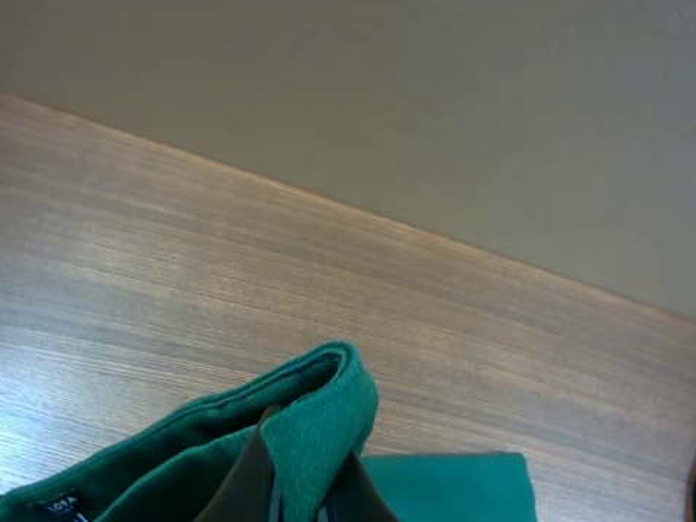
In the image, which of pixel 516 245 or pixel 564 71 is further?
pixel 516 245

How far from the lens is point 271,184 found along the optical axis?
1.840 feet

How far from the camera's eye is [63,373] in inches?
14.42

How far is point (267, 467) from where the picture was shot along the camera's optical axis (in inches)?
2.62

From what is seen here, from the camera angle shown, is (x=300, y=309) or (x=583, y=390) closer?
(x=300, y=309)

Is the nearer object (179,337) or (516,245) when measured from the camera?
(179,337)

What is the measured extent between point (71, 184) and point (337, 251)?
0.962 feet

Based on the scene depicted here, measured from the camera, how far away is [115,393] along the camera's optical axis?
373mm

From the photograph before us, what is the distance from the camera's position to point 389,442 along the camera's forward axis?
435 mm

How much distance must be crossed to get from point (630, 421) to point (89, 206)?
62.8cm

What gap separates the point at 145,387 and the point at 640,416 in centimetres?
53.0

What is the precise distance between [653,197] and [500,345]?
8.73 inches

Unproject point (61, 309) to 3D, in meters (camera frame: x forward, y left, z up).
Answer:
(0.393, 0.254, -0.043)

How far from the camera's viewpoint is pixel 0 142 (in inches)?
18.25

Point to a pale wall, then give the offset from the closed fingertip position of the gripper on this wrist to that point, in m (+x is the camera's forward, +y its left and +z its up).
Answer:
[419, 102], offset (0.367, -0.078, 0.187)

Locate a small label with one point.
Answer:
[58,506]

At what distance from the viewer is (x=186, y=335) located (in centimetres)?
42.2

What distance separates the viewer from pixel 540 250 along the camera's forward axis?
0.61 m

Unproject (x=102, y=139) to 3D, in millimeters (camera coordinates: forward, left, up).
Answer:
(512, 281, 139)
